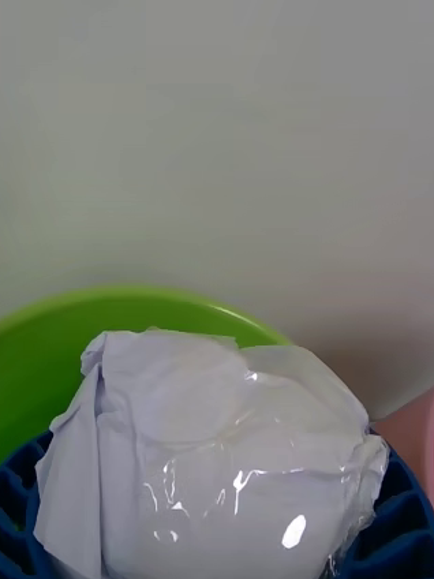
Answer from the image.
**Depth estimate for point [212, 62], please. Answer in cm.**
20.0

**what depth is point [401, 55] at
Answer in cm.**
20.4

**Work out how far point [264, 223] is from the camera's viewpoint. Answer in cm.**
26.8

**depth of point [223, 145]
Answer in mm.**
230

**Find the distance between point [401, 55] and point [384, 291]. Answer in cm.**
15.2

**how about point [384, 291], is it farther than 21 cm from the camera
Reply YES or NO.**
YES

